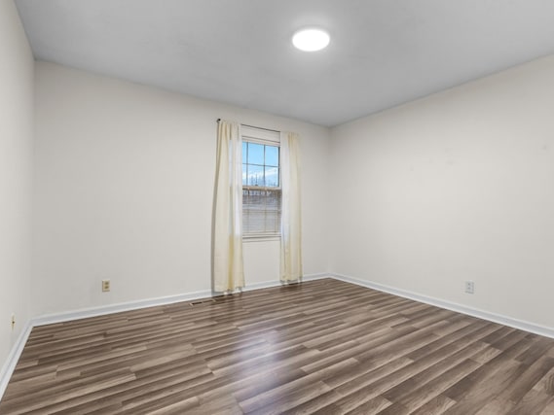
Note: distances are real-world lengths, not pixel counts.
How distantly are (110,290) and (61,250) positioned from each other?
633 mm

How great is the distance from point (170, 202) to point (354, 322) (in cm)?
253

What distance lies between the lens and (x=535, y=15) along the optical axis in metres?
2.15

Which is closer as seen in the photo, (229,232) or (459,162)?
(459,162)

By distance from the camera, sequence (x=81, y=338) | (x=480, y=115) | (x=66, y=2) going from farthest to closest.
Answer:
(x=480, y=115) → (x=81, y=338) → (x=66, y=2)

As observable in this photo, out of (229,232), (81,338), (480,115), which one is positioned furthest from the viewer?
(229,232)

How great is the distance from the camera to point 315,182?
5086mm

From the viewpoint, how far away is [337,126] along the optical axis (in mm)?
5133

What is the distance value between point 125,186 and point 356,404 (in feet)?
10.2

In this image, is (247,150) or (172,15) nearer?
(172,15)

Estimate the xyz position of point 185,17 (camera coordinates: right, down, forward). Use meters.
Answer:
(-0.70, -1.45, 2.32)

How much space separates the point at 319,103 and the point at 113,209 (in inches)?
114

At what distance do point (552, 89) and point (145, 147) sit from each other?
13.8 ft

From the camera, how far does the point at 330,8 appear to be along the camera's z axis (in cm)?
215

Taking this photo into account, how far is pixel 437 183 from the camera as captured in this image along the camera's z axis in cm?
360

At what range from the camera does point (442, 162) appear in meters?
3.55

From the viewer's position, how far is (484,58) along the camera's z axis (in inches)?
110

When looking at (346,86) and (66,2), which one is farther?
(346,86)

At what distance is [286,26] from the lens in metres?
2.39

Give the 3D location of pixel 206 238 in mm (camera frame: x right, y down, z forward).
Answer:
(-913, 410, 3975)

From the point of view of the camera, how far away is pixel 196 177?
3.92 m

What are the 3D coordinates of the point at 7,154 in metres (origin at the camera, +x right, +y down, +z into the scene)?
(-1.80, -0.36, 2.09)

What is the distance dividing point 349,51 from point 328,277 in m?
3.60
